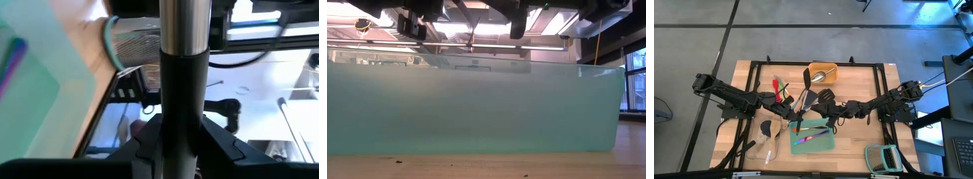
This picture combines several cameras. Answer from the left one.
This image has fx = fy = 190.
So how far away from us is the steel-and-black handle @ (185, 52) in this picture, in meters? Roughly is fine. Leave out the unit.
0.07
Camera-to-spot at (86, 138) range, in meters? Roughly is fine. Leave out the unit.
0.43
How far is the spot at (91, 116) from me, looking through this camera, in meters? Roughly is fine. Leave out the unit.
0.46
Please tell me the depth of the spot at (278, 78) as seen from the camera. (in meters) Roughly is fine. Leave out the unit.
3.20
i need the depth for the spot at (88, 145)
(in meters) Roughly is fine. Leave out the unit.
0.44
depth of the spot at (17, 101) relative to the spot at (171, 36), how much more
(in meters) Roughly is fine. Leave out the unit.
0.20
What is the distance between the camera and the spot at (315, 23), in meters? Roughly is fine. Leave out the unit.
2.78
